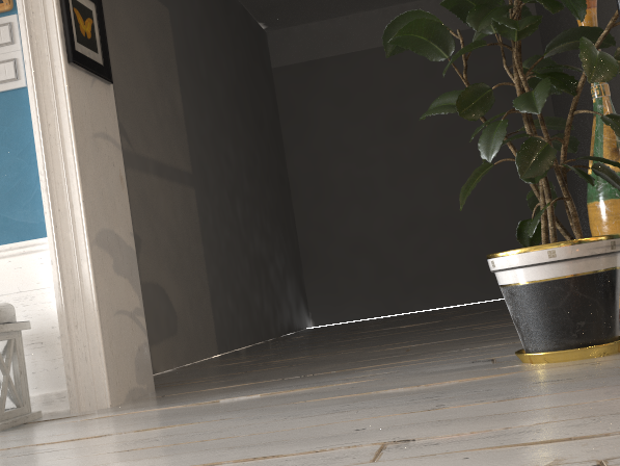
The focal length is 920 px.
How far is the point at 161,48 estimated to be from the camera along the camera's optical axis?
18.8ft

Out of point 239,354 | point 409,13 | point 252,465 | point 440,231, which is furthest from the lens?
point 440,231

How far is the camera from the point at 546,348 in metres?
2.33

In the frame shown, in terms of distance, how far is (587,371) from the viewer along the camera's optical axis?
2.02 m

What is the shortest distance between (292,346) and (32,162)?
2608mm

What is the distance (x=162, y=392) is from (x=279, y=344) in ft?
8.88

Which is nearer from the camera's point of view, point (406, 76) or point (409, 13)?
point (409, 13)

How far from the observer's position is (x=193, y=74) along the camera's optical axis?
6352 millimetres

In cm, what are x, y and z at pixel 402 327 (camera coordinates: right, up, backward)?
(59, -60, -586)

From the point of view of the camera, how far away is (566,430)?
1.35 meters

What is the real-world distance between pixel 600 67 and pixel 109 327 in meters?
1.84

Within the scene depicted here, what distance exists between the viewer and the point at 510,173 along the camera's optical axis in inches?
345

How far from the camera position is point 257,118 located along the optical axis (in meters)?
8.16

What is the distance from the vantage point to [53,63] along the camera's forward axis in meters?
3.14

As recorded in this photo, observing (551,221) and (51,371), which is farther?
(51,371)

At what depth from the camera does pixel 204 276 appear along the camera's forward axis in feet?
19.1

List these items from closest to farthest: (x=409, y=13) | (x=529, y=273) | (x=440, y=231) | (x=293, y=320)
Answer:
(x=529, y=273) < (x=409, y=13) < (x=293, y=320) < (x=440, y=231)

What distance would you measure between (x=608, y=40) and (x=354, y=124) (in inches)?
264

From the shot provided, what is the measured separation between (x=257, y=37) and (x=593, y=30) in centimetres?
662

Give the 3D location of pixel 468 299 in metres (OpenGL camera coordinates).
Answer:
(1.52, -0.63, -8.78)

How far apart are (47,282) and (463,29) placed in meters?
6.61

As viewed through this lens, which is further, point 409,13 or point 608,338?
point 409,13

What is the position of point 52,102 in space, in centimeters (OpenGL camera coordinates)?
(-88, 44, -313)
